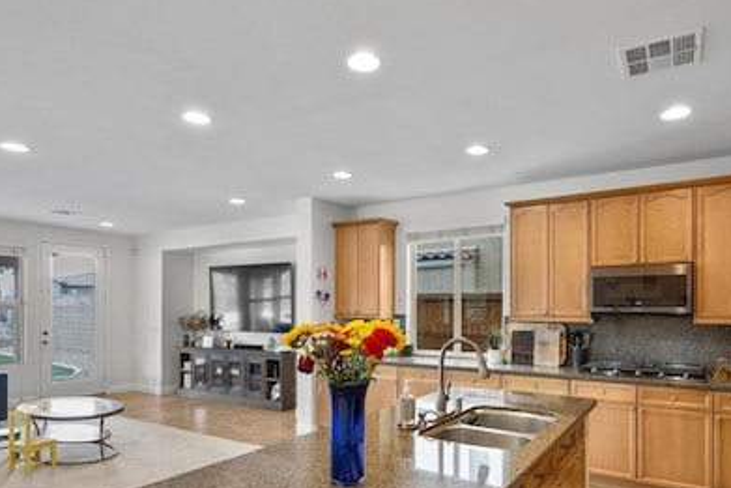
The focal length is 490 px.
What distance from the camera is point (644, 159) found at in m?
3.94

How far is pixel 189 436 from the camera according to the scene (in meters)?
5.34

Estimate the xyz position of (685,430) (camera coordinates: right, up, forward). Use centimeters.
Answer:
(229, -133, 317)

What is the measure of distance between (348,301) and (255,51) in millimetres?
3483

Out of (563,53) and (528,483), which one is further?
(563,53)

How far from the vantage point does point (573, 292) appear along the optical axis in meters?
4.12

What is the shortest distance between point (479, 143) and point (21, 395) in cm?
732

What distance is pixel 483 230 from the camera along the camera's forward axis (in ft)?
16.8

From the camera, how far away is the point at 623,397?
135 inches

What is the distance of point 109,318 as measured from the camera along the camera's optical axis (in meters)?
8.24

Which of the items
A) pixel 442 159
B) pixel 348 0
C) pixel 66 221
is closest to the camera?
pixel 348 0

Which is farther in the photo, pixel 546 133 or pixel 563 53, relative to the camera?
pixel 546 133

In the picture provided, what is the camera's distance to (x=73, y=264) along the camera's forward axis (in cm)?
819

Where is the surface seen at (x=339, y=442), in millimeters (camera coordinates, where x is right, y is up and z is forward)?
(-74, -599, 1427)

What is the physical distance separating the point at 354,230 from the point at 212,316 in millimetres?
3678

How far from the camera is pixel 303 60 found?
2601 millimetres

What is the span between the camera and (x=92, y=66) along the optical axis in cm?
275

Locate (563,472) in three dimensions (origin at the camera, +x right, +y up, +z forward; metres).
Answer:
(0.88, -1.01, 1.99)

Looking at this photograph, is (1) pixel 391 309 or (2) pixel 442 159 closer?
(2) pixel 442 159

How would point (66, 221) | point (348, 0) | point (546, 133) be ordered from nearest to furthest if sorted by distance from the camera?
point (348, 0) < point (546, 133) < point (66, 221)

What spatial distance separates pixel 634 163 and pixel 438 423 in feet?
10.3

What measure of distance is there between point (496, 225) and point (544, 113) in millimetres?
2002

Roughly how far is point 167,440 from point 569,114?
4905mm
